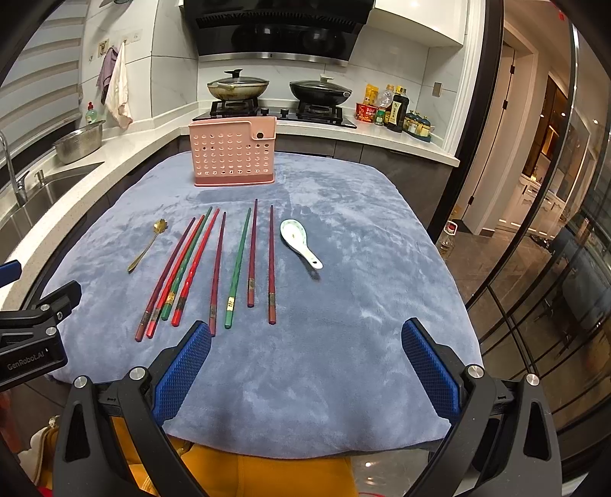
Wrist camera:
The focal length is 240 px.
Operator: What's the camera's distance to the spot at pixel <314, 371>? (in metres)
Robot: The spot at pixel <314, 371> sits about 0.214 m away.
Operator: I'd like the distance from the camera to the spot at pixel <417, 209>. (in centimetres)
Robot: Roughly 115.6 cm from the viewpoint.
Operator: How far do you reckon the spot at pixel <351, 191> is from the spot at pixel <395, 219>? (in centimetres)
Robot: Roughly 12.2 cm.
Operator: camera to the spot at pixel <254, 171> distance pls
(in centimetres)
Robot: Close to 48.0 cm.
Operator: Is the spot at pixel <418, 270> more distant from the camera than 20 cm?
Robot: yes
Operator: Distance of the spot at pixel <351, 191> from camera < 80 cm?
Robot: yes
